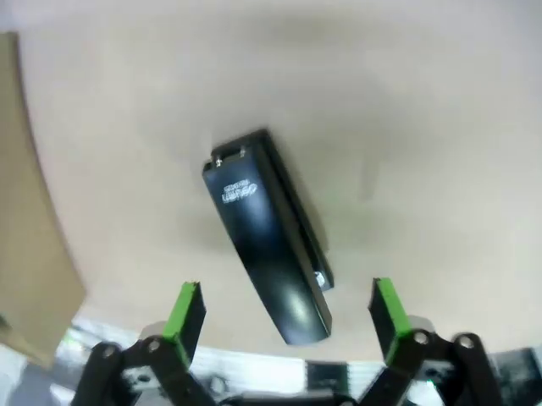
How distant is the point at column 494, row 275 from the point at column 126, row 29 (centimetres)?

30.1 centimetres

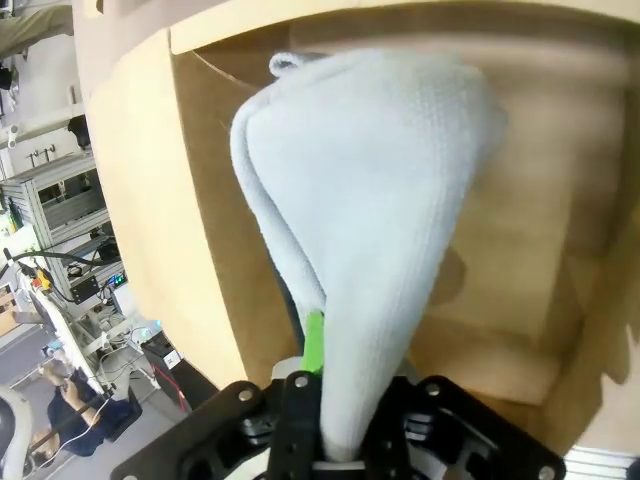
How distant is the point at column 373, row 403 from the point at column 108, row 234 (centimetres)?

222.5 centimetres

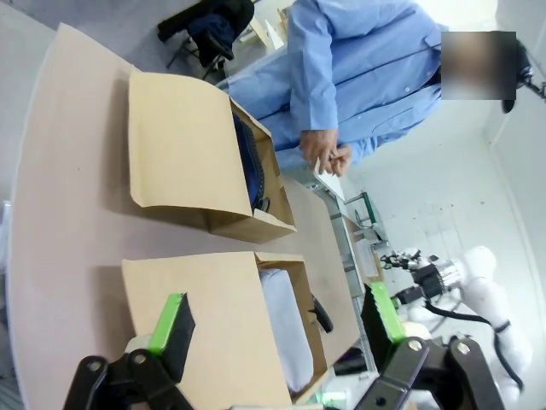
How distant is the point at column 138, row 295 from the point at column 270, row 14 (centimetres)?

283.1 centimetres

